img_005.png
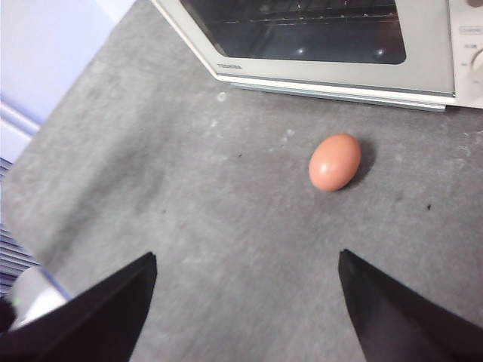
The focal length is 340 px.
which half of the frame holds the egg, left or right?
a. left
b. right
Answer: b
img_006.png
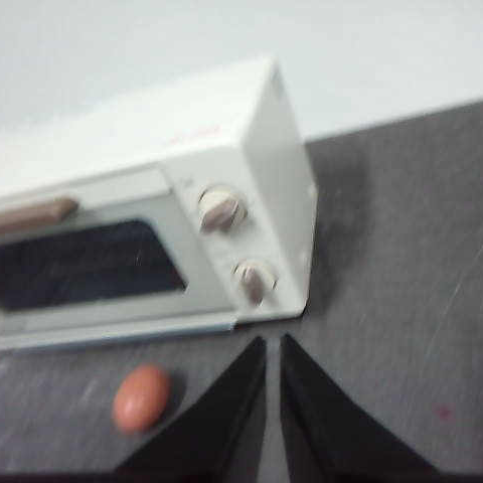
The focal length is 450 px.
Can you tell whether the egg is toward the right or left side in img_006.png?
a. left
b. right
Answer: a
